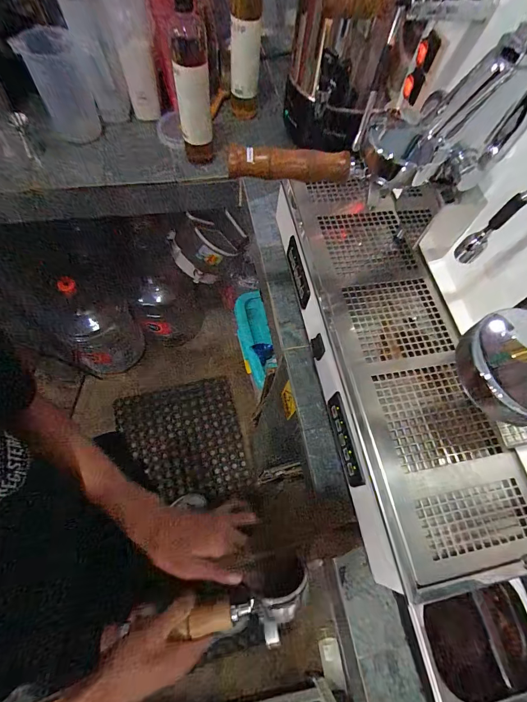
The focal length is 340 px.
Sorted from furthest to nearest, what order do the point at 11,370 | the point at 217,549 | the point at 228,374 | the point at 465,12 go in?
the point at 228,374, the point at 11,370, the point at 465,12, the point at 217,549

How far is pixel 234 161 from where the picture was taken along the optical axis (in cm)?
38.2

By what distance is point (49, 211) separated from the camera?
0.806 metres

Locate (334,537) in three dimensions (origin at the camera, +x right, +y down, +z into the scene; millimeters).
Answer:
(102, 268, 475)

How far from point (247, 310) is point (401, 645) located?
1.109m

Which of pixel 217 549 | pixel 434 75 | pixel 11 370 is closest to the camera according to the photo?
pixel 217 549

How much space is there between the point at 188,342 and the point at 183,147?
93.5 centimetres

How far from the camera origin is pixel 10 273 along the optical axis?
976 mm

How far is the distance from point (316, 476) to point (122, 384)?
1.259 metres

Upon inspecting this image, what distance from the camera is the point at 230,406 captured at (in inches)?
61.74

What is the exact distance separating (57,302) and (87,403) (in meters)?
0.532

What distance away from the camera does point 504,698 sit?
41.3cm

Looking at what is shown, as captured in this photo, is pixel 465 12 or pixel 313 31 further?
pixel 313 31

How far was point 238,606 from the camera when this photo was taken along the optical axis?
0.374 metres

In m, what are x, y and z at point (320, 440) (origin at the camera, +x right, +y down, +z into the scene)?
(0.093, 0.148, 0.547)

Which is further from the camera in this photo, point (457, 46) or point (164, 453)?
point (164, 453)

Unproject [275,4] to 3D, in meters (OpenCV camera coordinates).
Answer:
(0.031, -0.916, 0.927)

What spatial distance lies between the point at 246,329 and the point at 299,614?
1097mm

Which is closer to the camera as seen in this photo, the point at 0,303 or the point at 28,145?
the point at 28,145

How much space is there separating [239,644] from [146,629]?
1.120 metres

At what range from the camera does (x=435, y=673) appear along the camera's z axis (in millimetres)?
420

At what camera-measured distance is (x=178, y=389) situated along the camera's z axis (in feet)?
5.182

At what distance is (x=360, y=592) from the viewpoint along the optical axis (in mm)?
455
